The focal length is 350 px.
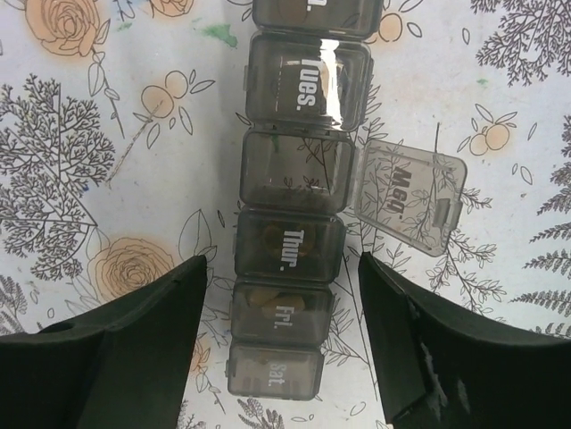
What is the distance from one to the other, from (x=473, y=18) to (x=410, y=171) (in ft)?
0.234

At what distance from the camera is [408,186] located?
10.4 cm

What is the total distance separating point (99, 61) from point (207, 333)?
0.406 ft

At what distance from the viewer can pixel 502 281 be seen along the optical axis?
0.525 ft

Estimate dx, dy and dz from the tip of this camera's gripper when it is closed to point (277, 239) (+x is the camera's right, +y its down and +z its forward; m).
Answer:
(-0.001, -0.011, -0.022)

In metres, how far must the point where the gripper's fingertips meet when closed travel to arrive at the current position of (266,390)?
0.055

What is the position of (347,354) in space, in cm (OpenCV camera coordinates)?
(3.0, 6.7, 17.2)

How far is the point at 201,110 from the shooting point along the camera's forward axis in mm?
135

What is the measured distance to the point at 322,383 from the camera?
17.7cm

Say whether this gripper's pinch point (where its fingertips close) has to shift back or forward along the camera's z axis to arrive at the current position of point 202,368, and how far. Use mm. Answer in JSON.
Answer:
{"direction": "forward", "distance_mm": 24}

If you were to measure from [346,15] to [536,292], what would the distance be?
149 millimetres

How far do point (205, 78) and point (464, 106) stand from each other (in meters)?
0.101

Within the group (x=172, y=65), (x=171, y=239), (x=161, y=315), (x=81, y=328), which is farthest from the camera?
(x=171, y=239)

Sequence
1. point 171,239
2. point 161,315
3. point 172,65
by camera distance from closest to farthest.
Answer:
point 161,315
point 172,65
point 171,239

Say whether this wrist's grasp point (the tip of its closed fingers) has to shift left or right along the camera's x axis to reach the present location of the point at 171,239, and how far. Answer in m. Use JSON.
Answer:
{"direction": "left", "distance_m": 0.048}

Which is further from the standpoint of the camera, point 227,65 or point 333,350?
point 333,350

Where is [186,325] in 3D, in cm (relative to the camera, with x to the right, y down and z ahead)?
(-3.4, 3.7, 12.1)

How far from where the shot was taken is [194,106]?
0.443 feet

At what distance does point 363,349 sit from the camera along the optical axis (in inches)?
6.72

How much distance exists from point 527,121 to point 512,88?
0.049ft

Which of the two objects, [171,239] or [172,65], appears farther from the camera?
[171,239]

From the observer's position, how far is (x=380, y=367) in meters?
0.118

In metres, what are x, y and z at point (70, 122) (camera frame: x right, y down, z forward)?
(-0.084, -0.037, 0.136)

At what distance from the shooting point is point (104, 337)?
6.8 cm

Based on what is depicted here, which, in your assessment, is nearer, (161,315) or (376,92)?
(161,315)

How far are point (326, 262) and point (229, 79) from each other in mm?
78

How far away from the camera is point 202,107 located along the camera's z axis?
135 millimetres
